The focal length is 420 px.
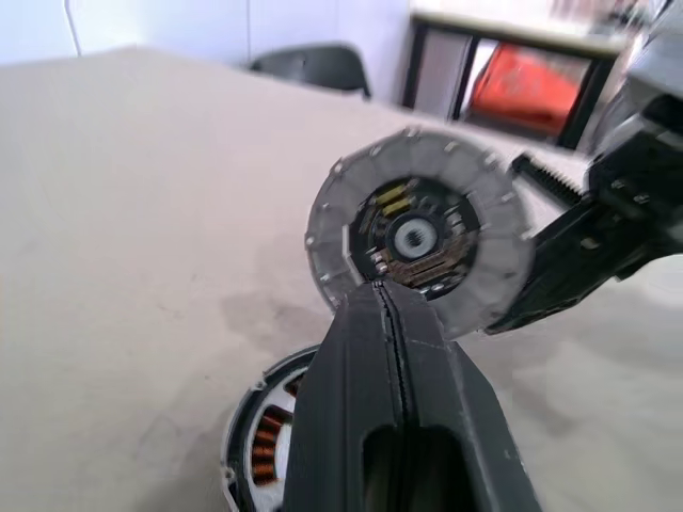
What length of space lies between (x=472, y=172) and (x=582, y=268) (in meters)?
0.059

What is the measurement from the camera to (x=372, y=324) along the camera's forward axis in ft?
0.241

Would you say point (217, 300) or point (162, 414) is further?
point (217, 300)

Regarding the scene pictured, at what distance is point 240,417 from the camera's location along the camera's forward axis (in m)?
0.154

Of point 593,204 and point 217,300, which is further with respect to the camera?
point 217,300

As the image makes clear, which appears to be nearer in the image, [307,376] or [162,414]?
[307,376]

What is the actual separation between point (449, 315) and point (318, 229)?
0.061m

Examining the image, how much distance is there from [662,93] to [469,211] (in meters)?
0.068

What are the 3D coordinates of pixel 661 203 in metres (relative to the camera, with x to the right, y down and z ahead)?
(0.118, -0.020, 0.155)

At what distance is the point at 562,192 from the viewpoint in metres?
0.186

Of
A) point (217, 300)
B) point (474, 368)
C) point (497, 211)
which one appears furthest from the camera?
point (217, 300)

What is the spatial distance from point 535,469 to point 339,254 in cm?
11.7

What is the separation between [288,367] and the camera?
16.5 cm

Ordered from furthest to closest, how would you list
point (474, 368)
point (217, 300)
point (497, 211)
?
point (217, 300) > point (497, 211) > point (474, 368)

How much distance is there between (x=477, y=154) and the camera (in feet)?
0.490

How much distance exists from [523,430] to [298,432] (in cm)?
15.5

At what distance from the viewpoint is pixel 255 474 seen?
0.142m

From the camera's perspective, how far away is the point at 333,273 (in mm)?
173

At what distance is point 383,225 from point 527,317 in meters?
0.067

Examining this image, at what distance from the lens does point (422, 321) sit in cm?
7.5

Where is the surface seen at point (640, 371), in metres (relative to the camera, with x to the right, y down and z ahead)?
(0.156, 0.059, 0.218)

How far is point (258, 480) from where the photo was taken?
0.461 feet

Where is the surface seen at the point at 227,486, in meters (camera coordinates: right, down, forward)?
(-0.038, 0.076, 0.139)
